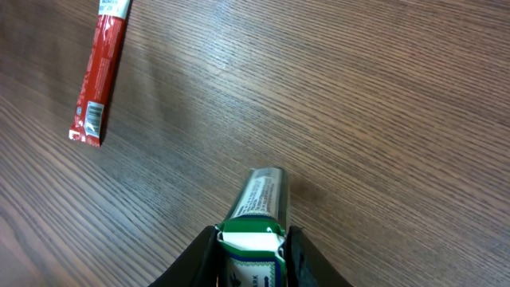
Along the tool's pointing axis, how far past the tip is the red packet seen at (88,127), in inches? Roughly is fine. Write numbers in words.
Six inches.
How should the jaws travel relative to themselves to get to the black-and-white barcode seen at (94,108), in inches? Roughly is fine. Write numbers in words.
Six inches left; zero inches up; six inches forward.
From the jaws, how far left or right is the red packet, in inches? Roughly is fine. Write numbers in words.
Six inches left.
